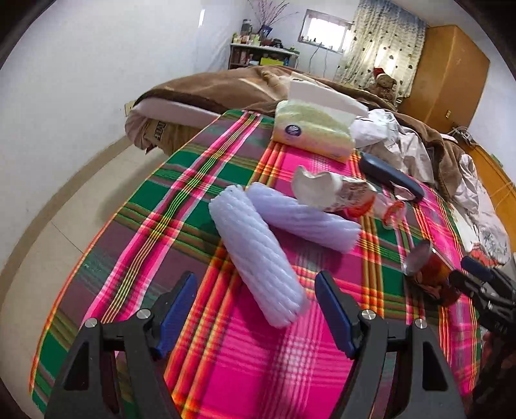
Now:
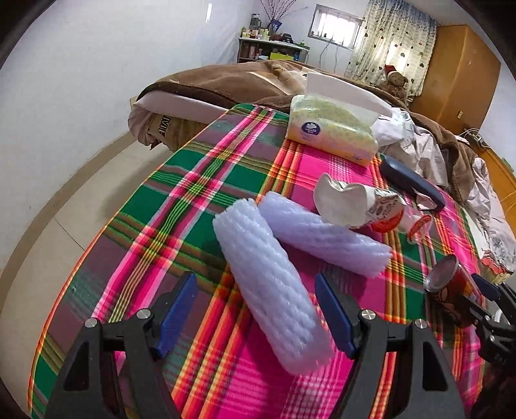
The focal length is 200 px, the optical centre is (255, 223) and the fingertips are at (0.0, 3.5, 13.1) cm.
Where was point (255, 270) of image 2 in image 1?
[243, 239]
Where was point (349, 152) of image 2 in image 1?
[328, 150]
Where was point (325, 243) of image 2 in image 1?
[301, 222]
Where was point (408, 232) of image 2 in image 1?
[382, 217]
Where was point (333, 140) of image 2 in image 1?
[314, 140]
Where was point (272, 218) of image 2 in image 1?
[256, 201]
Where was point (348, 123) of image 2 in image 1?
[327, 124]
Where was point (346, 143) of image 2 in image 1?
[325, 143]
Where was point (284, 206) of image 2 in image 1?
[266, 192]
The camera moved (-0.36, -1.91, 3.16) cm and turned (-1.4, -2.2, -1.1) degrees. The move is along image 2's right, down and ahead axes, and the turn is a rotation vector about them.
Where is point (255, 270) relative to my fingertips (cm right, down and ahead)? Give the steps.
Match in image 1: (243, 239)
Lens distortion: small
Corrected for the turn = (243, 239) rotated by (1.4, 2.2, 1.1) degrees = (250, 234)
Disparity in y = 234 - 270 = -36 px
Pixels from centre = 234 - 223 = 11 px
Depth = (focal length * move down - pixels from centre * move ahead) / disparity = (200 * (-1.91) - 11 * 3.16) / (-36) = (-382 - 34.76) / (-36) = -416.76 / (-36) = 11.6 cm
Right of the camera = (x - centre x) * depth / focal length = (255 - 255) * 11.6 / 200 = 0.0 cm
Down from the camera = (y - centre y) * depth / focal length = (270 - 223) * 11.6 / 200 = 2.7 cm
Offset = (right, down, depth) - fingertips = (0.0, 2.7, 11.6) - (0.0, 3.5, 13.1) = (0.0, -0.8, -1.5) cm
Between the fingers? maybe
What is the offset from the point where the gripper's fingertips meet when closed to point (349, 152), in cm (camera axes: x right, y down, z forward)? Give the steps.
Match in image 1: (328, 150)
Lens distortion: too large to triangulate
Depth by eye: about 24.7 cm
Right of the camera: about 13.3 cm
Down from the camera: about -10.0 cm
Offset = (right, down, depth) - fingertips = (13.3, -10.0, 24.7) - (0.0, 3.5, 13.1) = (13.3, -13.5, 11.6) cm
Between the fingers? no
